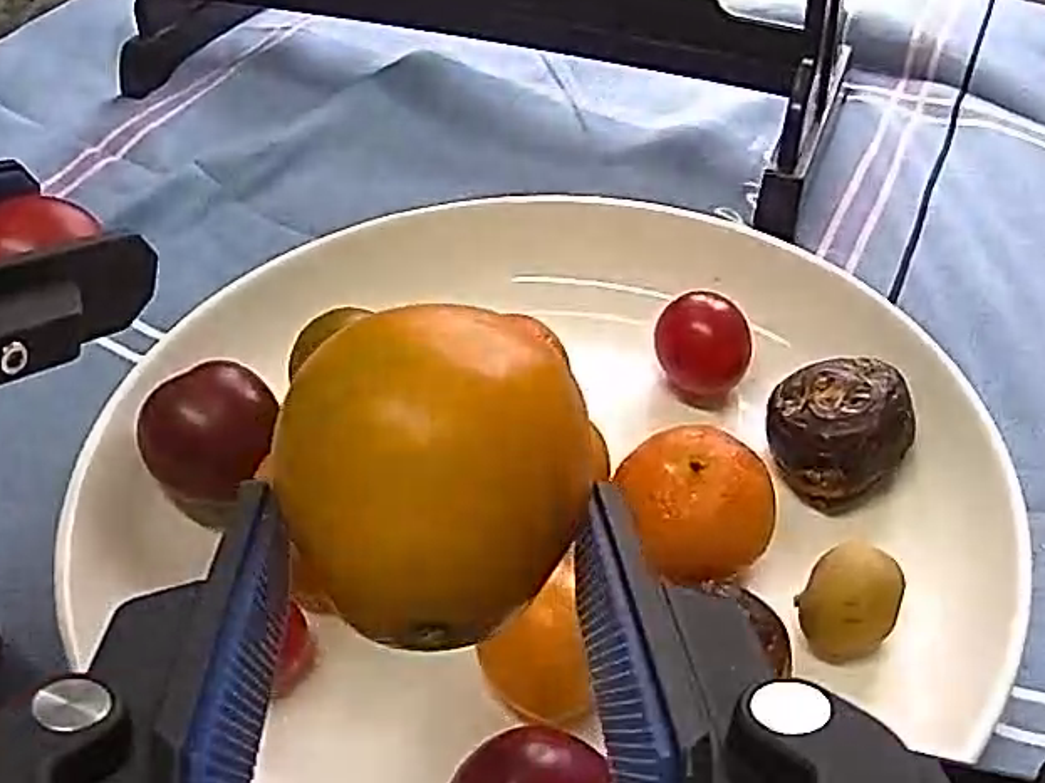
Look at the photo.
<question>Can I get the width of the large orange-yellow fruit at [431, 460]? Round it. Tell me briefly.</question>
<answer>0.03 m or so.</answer>
<question>The dark wrinkled fruit at [842, 414] or the plate at [366, 740], which one's closer? Tell me briefly.</question>
<answer>The plate is nearer.</answer>
<question>Distance from the plate at [366, 740] to the dark wrinkled fruit at [842, 414]? Round it. Tell me briefly.</question>
<answer>I'd say 0.15 m.</answer>
